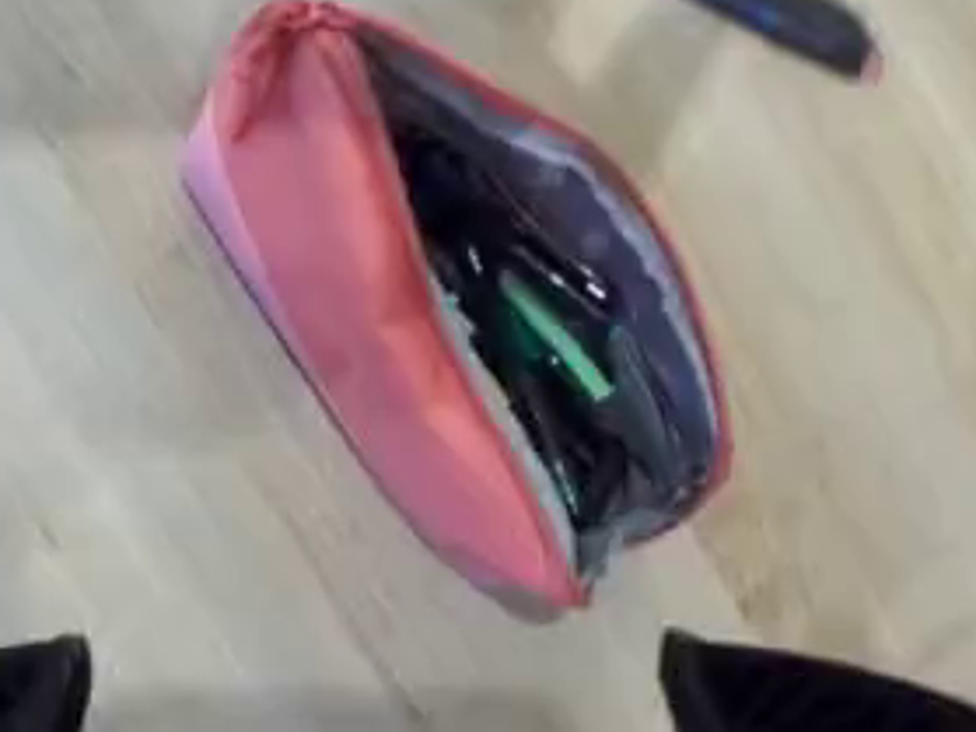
Q1. Can I get the width of the bag at x=456, y=387?
A1. 4.8 inches wide.

Q2. How long is it, the bag at x=456, y=387?
A2. I'd say 8.7 inches.

